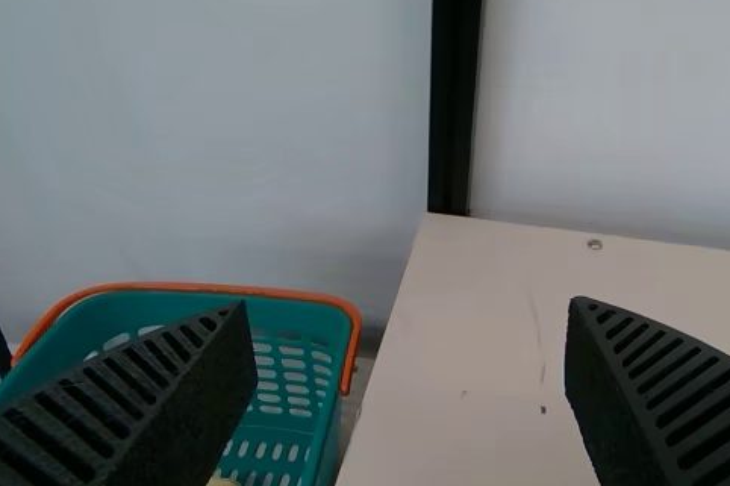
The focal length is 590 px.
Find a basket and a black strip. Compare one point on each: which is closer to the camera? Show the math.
Basket: at (280, 454), depth ≈ 63.9 cm
Black strip: at (441, 173), depth ≈ 56.7 cm
Compare the depths: 56.7 < 63.9
Closer: black strip
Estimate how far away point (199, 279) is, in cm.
77.9
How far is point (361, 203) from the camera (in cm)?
65.8
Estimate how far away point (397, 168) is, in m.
0.619
